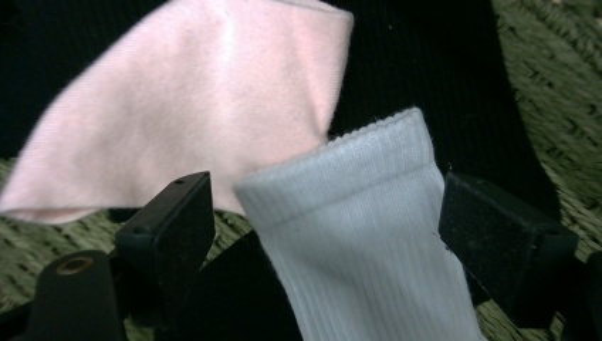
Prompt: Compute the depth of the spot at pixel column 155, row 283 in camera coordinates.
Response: Estimated at 2.5 in.

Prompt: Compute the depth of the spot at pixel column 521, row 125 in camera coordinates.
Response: Estimated at 4.7 in.

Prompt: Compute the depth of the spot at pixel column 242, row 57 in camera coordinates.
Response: Estimated at 4.2 in.

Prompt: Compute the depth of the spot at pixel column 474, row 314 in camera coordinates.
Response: Estimated at 4.2 in.

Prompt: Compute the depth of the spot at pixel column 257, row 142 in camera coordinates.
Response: Estimated at 4.4 in.

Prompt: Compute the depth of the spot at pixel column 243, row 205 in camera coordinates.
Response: Estimated at 3.9 in.

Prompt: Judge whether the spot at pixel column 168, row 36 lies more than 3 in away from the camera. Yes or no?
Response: yes

